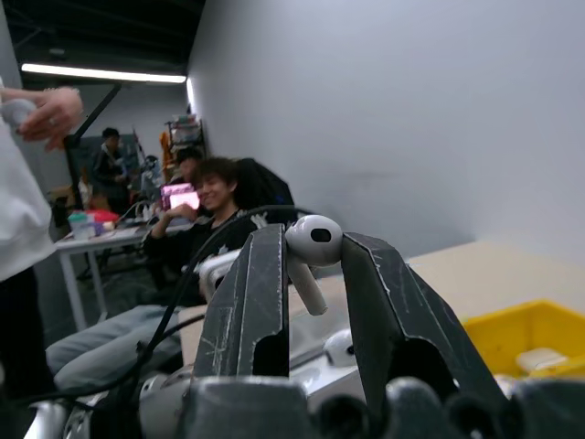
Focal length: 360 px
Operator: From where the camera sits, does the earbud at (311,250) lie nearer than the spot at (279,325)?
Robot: No.
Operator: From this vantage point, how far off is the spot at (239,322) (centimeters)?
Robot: Looks like 6.1 centimeters.
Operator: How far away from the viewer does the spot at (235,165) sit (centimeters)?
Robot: The spot at (235,165) sits about 128.9 centimeters away.
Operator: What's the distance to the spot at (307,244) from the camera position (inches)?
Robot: 3.9 inches.
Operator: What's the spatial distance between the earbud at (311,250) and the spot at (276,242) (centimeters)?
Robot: The distance is about 1.8 centimeters.
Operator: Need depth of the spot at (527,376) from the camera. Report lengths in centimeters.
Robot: I'd say 37.7 centimeters.
